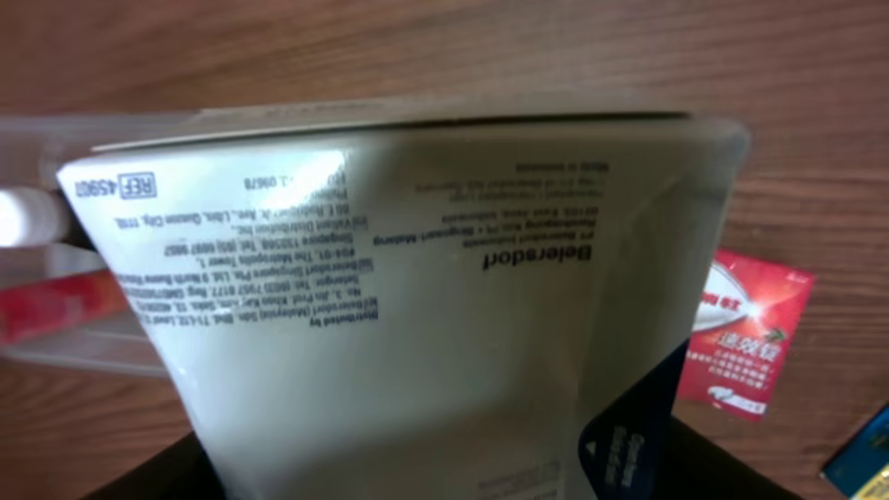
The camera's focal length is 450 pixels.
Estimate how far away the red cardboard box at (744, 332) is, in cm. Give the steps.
Actual size: about 8.4 cm
Endpoints: (721, 407), (766, 262)
Size in the image = sqrt((766 - 721)^2 + (407 - 262)^2) = 152 px
Depth = focal length * actual size / size in the image = 450 * 8.4 / 152 = 24.9 cm
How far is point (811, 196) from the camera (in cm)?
25.9
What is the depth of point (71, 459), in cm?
37.8
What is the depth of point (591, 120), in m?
0.054
